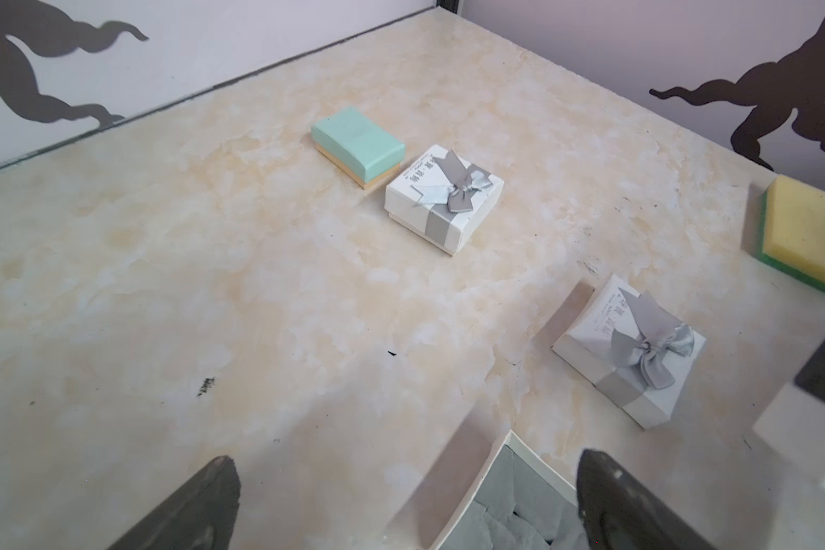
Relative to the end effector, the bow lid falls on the right.
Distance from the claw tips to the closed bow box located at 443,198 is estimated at twenty-two centimetres.
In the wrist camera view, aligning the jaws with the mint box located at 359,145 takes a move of four centimetres left and four centimetres up.
